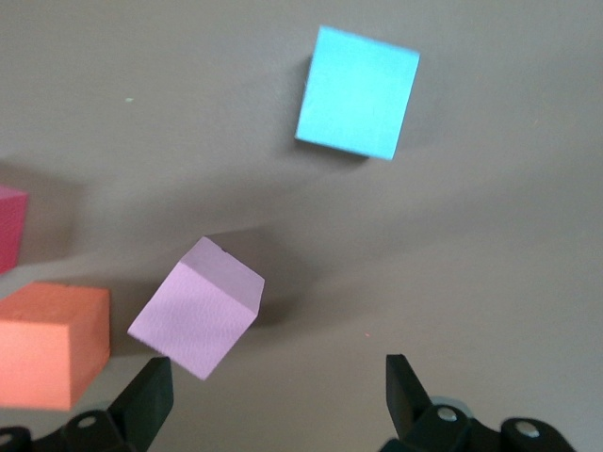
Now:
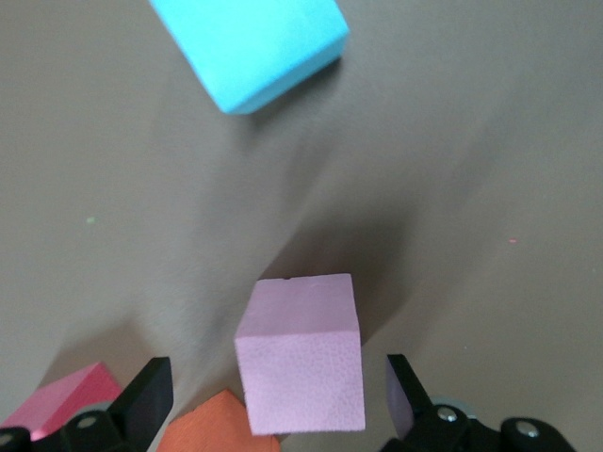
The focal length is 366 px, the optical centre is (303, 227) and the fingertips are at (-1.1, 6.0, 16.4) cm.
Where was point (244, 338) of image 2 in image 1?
[184, 265]
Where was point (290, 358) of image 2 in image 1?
[202, 300]
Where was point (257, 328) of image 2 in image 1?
[195, 265]
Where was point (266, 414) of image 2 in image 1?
[150, 324]
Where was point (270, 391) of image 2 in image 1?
[169, 312]
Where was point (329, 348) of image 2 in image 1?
[230, 312]
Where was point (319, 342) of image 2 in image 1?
[228, 304]
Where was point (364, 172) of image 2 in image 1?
[326, 228]
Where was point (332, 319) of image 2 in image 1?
[243, 297]
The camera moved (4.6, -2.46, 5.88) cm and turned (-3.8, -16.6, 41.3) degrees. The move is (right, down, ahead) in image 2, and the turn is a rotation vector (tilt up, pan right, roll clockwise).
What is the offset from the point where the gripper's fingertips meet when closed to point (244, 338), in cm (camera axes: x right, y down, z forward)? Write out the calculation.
In image 1: (184, 265)
Lens distortion: small
Without the rotation = (184, 265) rotated by (3.8, 16.6, -41.3) degrees = (329, 272)
Parallax in x = 329 − 244 = 85 px
Pixels from centre = 329 − 303 = 26 px
Depth = (focal length × move right − pixels from centre × move ahead) / parallax = (366 × 4.6 − 26 × 5.88) / 85 = (1683.6 − 152.88) / 85 = 1530.72 / 85 = 18.0 cm
Right of the camera = (x − centre x) × depth / focal length = (244 − 303) × 18.0 / 366 = -2.9 cm
Down from the camera = (y − centre y) × depth / focal length = (338 − 227) × 18.0 / 366 = 5.5 cm
From the fingertips = (right, down, depth) − fingertips = (-2.9, 5.5, 18.0) − (-1.1, 6.0, 16.4) = (-1.8, -0.5, 1.6) cm
Between the fingers? no
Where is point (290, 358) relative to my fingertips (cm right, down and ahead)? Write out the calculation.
In image 1: (202, 300)
Lens distortion: small
Without the rotation = (202, 300) rotated by (3.8, 16.6, -41.3) degrees = (365, 287)
Parallax in x = 365 − 290 = 75 px
Pixels from centre = 365 − 303 = 62 px
Depth = (focal length × move right − pixels from centre × move ahead) / parallax = (366 × 4.6 − 62 × 5.88) / 75 = (1683.6 − 364.56) / 75 = 1319.04 / 75 = 17.6 cm
Right of the camera = (x − centre x) × depth / focal length = (290 − 303) × 17.6 / 366 = -0.6 cm
Down from the camera = (y − centre y) × depth / focal length = (358 − 227) × 17.6 / 366 = 6.3 cm
From the fingertips = (right, down, depth) − fingertips = (-0.6, 6.3, 17.6) − (-1.1, 6.0, 16.4) = (0.5, 0.3, 1.2) cm
Between the fingers? maybe
